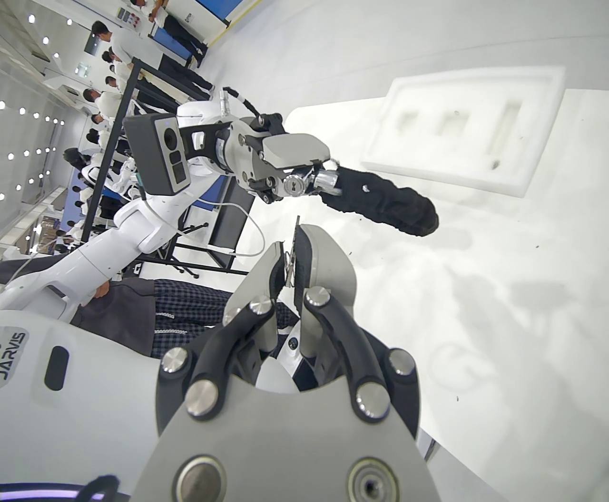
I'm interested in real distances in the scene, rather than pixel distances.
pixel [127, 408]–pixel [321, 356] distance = 356 millimeters.
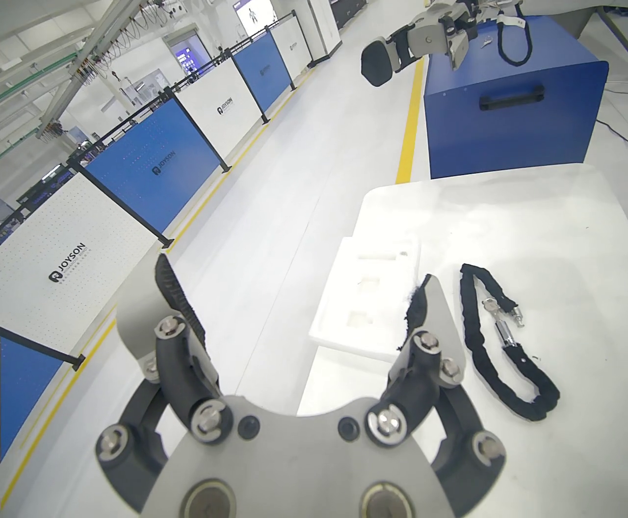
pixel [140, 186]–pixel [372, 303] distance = 2914 millimeters.
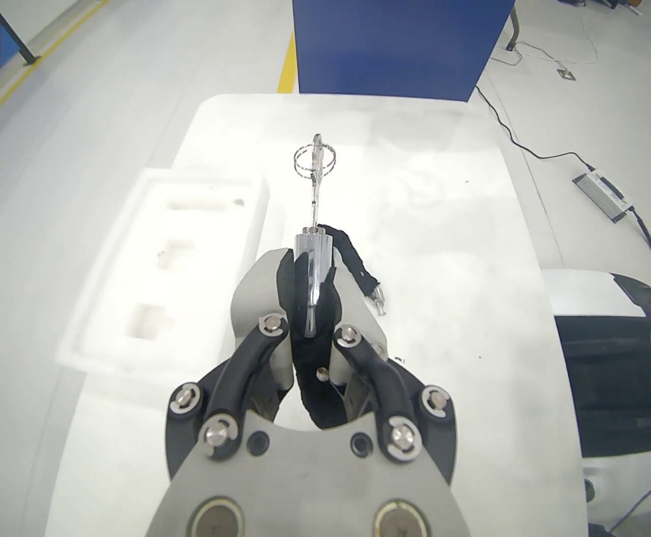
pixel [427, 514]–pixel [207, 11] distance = 3272 millimeters.
